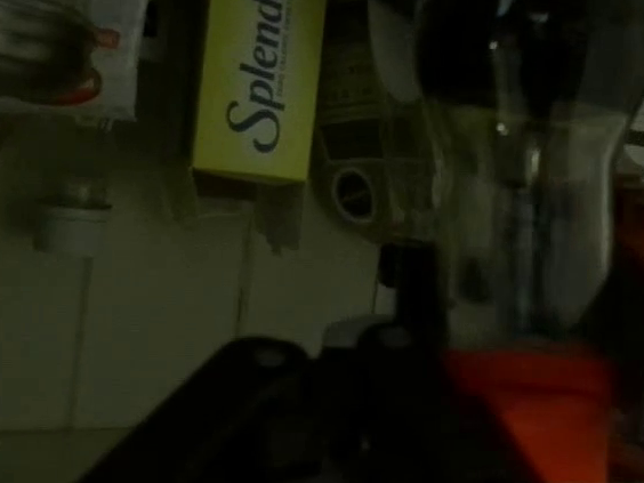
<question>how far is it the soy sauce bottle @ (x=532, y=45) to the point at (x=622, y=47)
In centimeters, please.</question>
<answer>In the real scene, the soy sauce bottle @ (x=532, y=45) and the point at (x=622, y=47) are separated by 1.7 cm, point to point.</answer>
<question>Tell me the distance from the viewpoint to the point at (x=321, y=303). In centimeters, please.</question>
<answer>Along the camera's viewing axis, the point at (x=321, y=303) is 45.4 cm out.</answer>
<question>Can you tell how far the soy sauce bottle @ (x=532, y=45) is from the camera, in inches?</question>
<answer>The soy sauce bottle @ (x=532, y=45) has a depth from the camera of 5.5 in.</answer>
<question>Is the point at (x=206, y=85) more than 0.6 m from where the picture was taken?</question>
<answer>no</answer>
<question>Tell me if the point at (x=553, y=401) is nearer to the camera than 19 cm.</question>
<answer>yes</answer>
